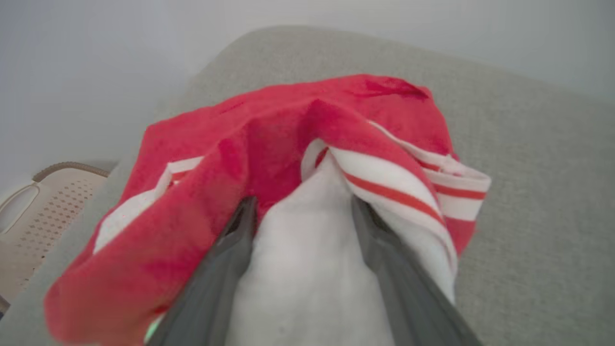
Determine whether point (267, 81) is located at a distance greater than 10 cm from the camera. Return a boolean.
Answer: True
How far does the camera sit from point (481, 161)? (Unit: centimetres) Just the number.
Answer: 15.9
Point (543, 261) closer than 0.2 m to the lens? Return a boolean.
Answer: True
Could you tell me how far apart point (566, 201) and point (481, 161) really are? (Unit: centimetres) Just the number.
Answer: 5.5
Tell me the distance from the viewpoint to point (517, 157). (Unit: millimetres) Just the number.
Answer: 159
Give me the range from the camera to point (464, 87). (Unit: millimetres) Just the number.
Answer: 195
